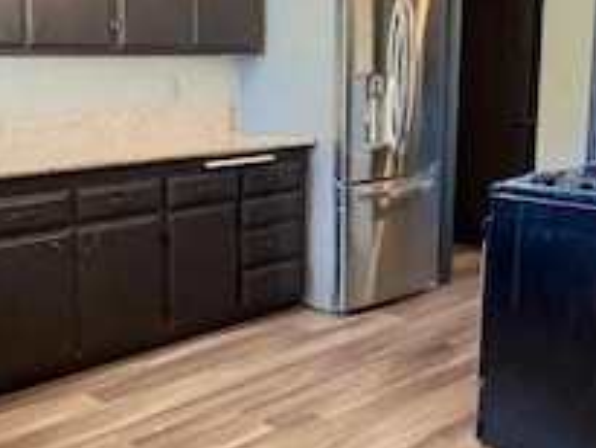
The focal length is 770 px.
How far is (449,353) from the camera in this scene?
3631 mm

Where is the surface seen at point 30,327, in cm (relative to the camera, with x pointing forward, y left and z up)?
(299, 109, -41)

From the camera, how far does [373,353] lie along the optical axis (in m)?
3.58

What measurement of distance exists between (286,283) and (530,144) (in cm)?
221

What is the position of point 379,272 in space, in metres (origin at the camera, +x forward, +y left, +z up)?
(4.20, -0.39, -0.24)

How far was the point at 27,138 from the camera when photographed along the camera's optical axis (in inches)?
137

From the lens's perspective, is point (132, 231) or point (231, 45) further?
point (231, 45)

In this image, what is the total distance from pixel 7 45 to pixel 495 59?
11.5 ft

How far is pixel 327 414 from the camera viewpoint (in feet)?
9.63

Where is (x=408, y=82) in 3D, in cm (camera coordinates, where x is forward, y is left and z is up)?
(412, -54, 74)

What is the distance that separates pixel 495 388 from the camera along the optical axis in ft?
8.99

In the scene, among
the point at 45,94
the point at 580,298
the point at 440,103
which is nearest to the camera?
the point at 580,298

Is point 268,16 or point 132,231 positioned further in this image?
point 268,16

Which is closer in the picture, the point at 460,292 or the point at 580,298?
the point at 580,298

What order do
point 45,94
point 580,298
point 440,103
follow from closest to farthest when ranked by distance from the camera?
1. point 580,298
2. point 45,94
3. point 440,103

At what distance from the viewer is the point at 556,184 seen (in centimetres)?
263

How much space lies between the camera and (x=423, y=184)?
14.3 feet

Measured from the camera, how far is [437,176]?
4.49 meters

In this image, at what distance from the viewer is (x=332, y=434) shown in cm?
278

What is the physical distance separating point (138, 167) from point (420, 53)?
5.55ft

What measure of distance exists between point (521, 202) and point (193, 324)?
170cm

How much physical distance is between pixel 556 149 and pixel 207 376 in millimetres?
2854

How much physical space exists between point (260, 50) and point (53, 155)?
4.25ft
